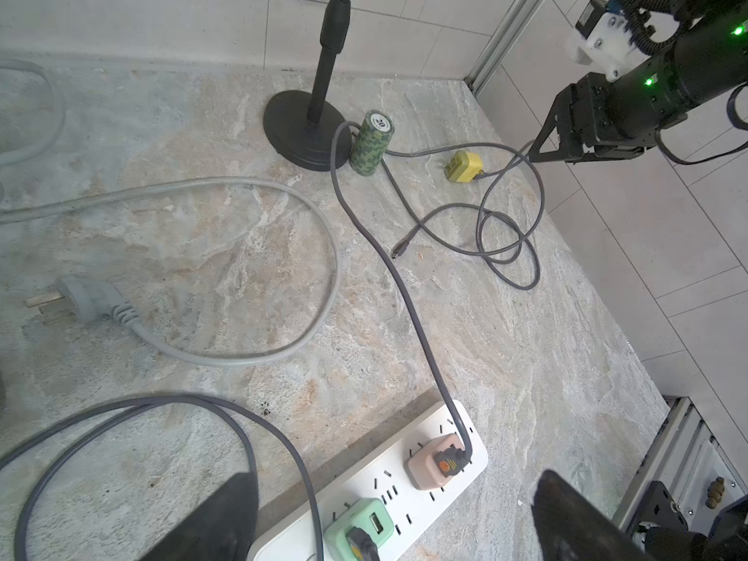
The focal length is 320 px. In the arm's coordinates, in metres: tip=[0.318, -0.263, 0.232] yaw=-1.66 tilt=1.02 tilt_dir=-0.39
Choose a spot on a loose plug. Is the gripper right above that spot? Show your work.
Loose plug: at (82, 301)
Going straight down, the gripper lands at: (282, 482)
Gap right in the image ~ -0.164 m
Gap up in the image ~ 0.111 m
Image right, in the arm's axes = (cos(yaw), sin(yaw)) = (cos(-1.66), sin(-1.66)) = (-0.089, -0.996)
Image up, in the arm's axes = (-sin(yaw), cos(yaw)) = (0.996, -0.089)
Move = gap right * image right + gap up * image up = -0.164 * (-0.089, -0.996) + 0.111 * (0.996, -0.089) = (0.125, 0.153) m
Goal = tip + move = (0.318, -0.263) + (0.125, 0.153) = (0.443, -0.110) m
Length of the move = sqrt(0.125**2 + 0.153**2) = 0.198 m
Lined up (within 0.02 m)? 0.198 >= 0.02, so no
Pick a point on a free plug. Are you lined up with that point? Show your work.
Free plug: at (399, 253)
Going straight down, the gripper lands at: (282, 482)
Gap right in the image ~ 0.102 m
Gap up in the image ~ 0.237 m
Image right, in the arm's axes = (cos(yaw), sin(yaw)) = (cos(-1.66), sin(-1.66)) = (-0.089, -0.996)
Image up, in the arm's axes = (-sin(yaw), cos(yaw)) = (0.996, -0.089)
Move = gap right * image right + gap up * image up = 0.102 * (-0.089, -0.996) + 0.237 * (0.996, -0.089) = (0.227, -0.123) m
Goal = tip + move = (0.318, -0.263) + (0.227, -0.123) = (0.545, -0.386) m
Length of the move = sqrt(0.227**2 + (-0.123)**2) = 0.258 m
Lined up (within 0.02 m)? 0.258 >= 0.02, so no
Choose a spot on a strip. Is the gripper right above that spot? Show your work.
Strip: at (399, 465)
Going straight down, the gripper lands at: (282, 482)
Gap right in the image ~ 0.094 m
Gap up in the image ~ 0.011 m
Image right, in the arm's axes = (cos(yaw), sin(yaw)) = (cos(-1.66), sin(-1.66)) = (-0.089, -0.996)
Image up, in the arm's axes = (-sin(yaw), cos(yaw)) = (0.996, -0.089)
Move = gap right * image right + gap up * image up = 0.094 * (-0.089, -0.996) + 0.011 * (0.996, -0.089) = (0.003, -0.095) m
Goal = tip + move = (0.318, -0.263) + (0.003, -0.095) = (0.321, -0.358) m
Length of the move = sqrt(0.003**2 + (-0.095)**2) = 0.095 m
Lined up (within 0.02 m)? 0.095 >= 0.02, so no
